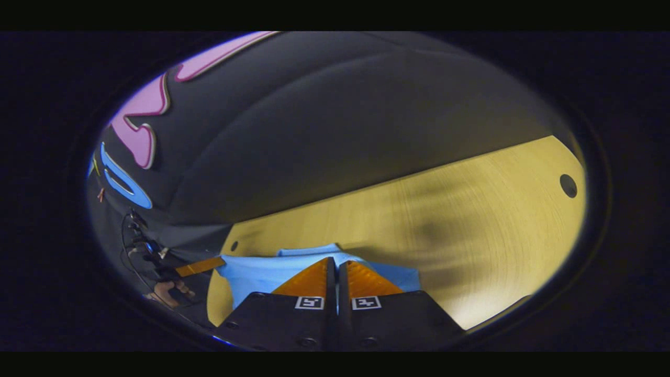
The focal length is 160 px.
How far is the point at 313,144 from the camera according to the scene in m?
0.19

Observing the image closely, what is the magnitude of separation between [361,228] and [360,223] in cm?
1.1

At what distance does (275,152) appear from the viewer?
19.5cm

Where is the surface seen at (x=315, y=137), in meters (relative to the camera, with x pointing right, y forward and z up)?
(-0.025, 0.180, 0.089)

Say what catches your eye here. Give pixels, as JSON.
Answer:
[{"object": "table", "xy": [471, 235]}, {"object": "shirt", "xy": [251, 277]}]

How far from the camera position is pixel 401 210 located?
0.800 feet

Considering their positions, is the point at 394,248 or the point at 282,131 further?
the point at 394,248

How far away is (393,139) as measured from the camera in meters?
0.19

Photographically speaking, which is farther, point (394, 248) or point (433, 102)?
point (394, 248)

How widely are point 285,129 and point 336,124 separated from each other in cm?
6.0

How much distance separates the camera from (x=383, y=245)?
0.735 feet

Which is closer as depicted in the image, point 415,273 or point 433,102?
point 433,102

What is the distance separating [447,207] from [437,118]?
0.486 ft

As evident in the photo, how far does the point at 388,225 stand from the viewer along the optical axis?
0.791 ft

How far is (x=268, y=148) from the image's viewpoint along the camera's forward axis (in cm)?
18.6

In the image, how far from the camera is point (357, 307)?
0.203ft

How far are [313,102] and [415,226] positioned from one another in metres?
0.23

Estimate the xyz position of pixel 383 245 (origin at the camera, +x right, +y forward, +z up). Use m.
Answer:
(0.073, 0.224, -0.077)
